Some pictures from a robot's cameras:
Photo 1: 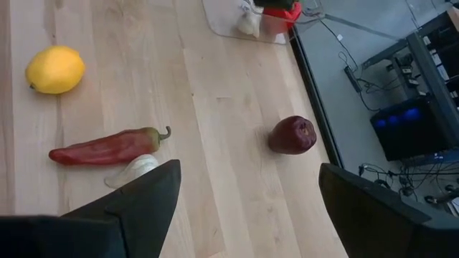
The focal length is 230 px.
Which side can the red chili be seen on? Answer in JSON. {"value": "left"}
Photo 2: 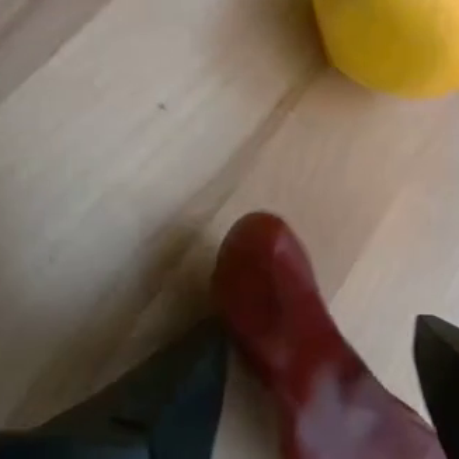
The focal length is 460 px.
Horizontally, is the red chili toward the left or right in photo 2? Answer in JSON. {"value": "right"}
